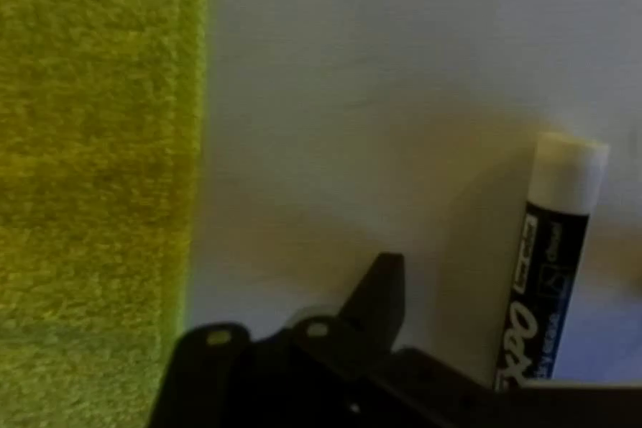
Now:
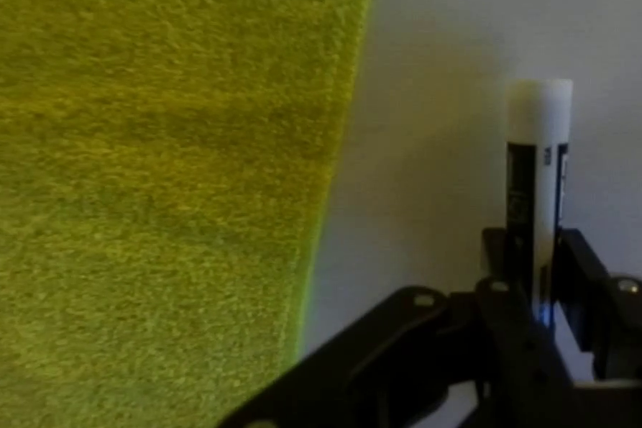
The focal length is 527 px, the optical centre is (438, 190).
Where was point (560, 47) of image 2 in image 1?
[448, 66]
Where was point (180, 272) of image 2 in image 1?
[5, 383]
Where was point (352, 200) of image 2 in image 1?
[220, 268]
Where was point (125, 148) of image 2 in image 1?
out of view
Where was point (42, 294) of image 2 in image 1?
out of view
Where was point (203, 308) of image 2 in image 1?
[45, 422]
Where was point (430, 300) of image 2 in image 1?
on the gripper
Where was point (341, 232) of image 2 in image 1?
[212, 308]
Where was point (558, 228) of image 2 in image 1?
moved
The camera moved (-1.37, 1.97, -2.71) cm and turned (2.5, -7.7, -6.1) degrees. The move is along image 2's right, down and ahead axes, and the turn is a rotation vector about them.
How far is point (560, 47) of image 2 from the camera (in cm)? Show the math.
In image 1: (448, 66)
Lens distortion: small
With the camera's turn undone = (448, 66) rotated by (-2.5, 7.7, 6.1) degrees = (531, 94)
Disparity in y = 94 − 47 = 47 px
Pixels from centre = 94 − 190 = -96 px
Depth = (focal length × move down − pixels from centre × move ahead) / disparity = (527 × 1.97 − (-96) × (-2.71)) / 47 = (1038.19 − 260.16) / 47 = 778.03 / 47 = 16.6 cm
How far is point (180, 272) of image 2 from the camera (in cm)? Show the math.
In image 1: (5, 383)
Lens distortion: small
With the camera's turn undone = (5, 383) rotated by (-2.5, 7.7, 6.1) degrees = (90, 350)
Disparity in x = 90 − 180 = -90 px
Pixels from centre = 90 − 438 = -348 px
Depth = (focal length × move right − pixels from centre × move ahead) / disparity = (527 × (-1.37) − (-348) × (-2.71)) / (-90) = (-721.99 − 943.08) / (-90) = -1665.07 / (-90) = 18.5 cm
